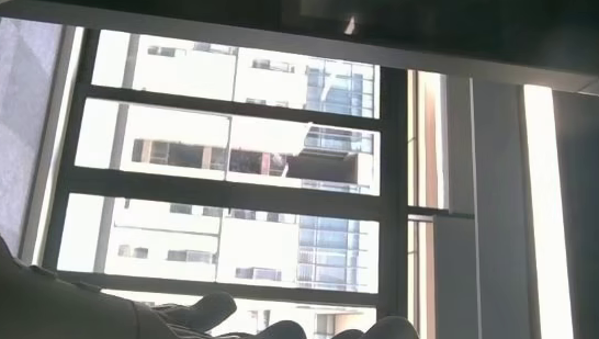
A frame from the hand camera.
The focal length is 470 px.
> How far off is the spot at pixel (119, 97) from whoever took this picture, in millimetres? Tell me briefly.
Relative to the camera, the spot at pixel (119, 97) sits at a depth of 2794 mm.
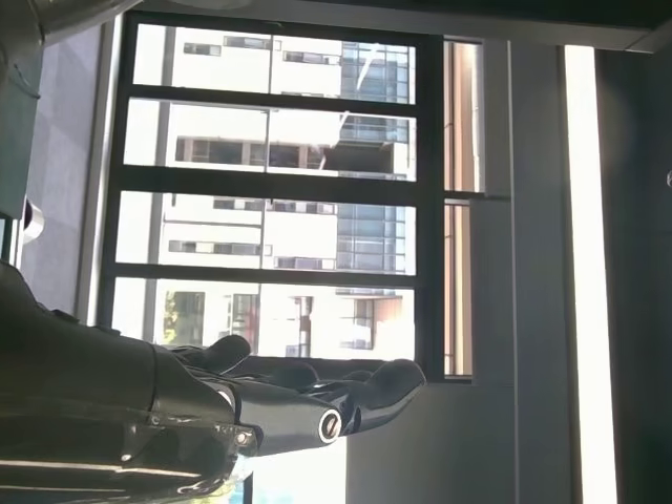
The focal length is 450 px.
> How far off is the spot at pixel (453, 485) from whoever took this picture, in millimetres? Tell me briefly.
Relative to the camera, the spot at pixel (453, 485) sits at a depth of 2328 mm.
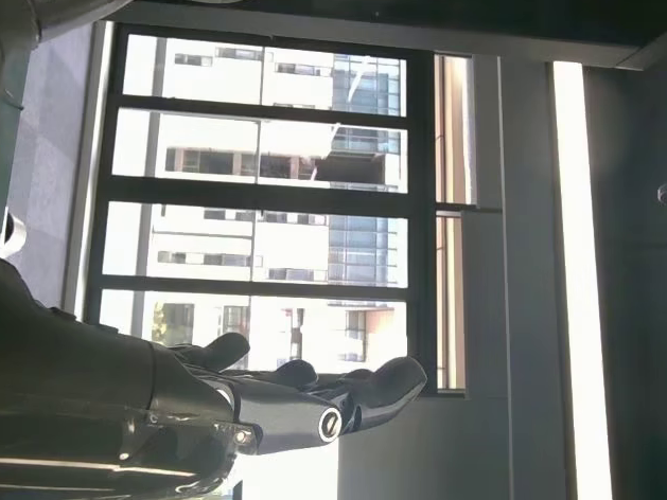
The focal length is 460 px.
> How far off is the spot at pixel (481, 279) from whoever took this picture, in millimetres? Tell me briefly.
Relative to the camera, the spot at pixel (481, 279) sits at a depth of 2549 mm.
